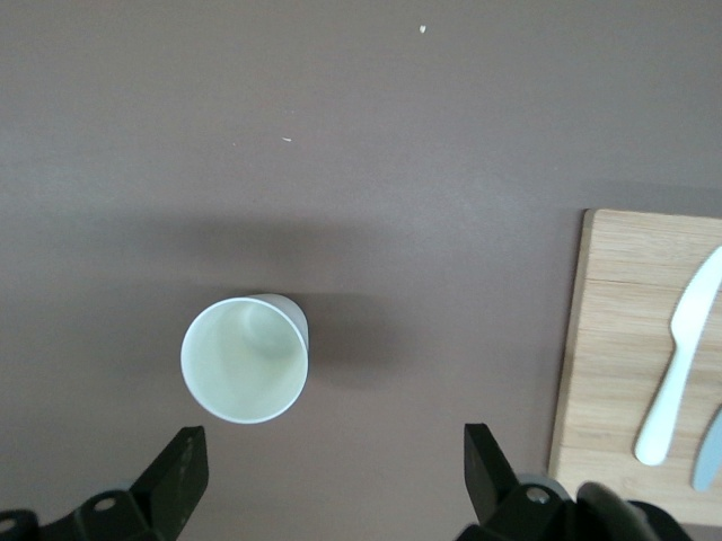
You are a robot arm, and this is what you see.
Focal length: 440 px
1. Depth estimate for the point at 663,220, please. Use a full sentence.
Looking through the camera, the point at 663,220 is about 0.314m away.
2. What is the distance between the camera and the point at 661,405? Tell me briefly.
The point at 661,405 is at a depth of 0.324m.
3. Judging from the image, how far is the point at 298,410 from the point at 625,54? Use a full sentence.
The distance of the point at 298,410 from the point at 625,54 is about 0.363m.
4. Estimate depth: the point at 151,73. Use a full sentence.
The point at 151,73 has a depth from the camera of 0.317m.
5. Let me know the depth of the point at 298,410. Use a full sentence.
From where the picture was taken, the point at 298,410 is about 0.345m away.
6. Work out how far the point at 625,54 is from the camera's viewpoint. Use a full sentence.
The picture puts the point at 625,54 at a depth of 0.315m.
